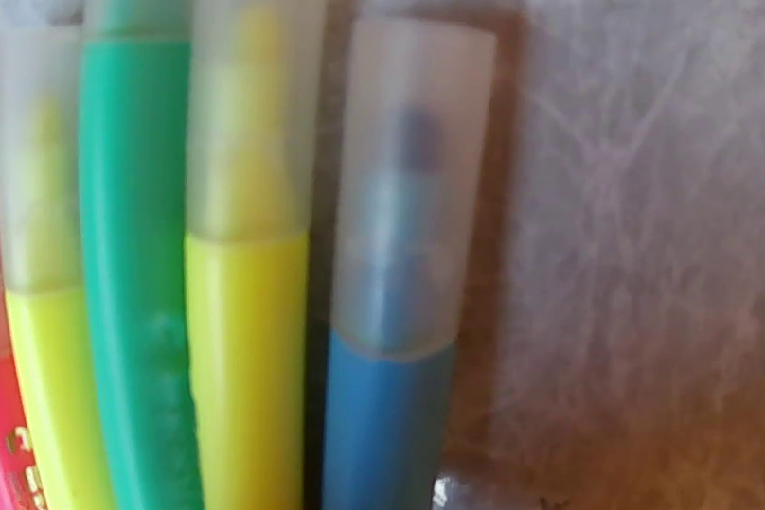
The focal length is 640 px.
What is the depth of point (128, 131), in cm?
6.8
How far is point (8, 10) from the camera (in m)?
0.08
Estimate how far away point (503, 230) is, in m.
0.08
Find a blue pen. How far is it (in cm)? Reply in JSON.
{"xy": [421, 77], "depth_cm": 6.4}
